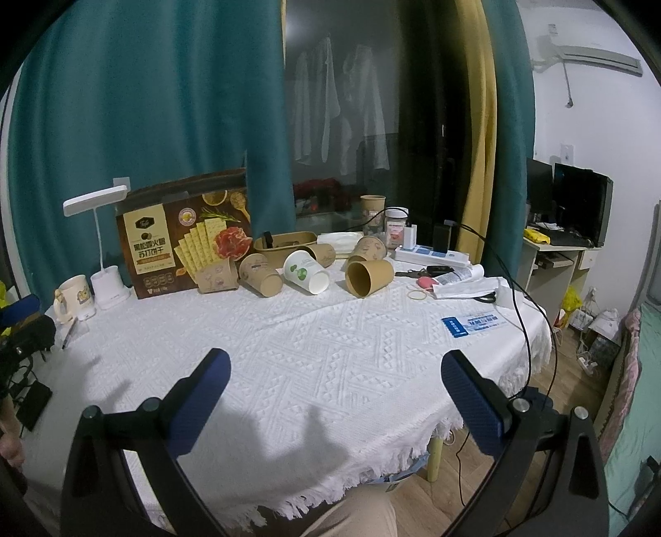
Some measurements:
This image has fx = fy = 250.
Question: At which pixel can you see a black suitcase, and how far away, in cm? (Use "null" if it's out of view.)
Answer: null

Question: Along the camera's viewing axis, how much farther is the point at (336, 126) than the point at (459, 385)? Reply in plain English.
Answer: In this image, the point at (336, 126) is behind the point at (459, 385) by roughly 106.1 cm.

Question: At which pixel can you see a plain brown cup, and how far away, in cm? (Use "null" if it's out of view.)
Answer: (369, 277), 50.3 cm

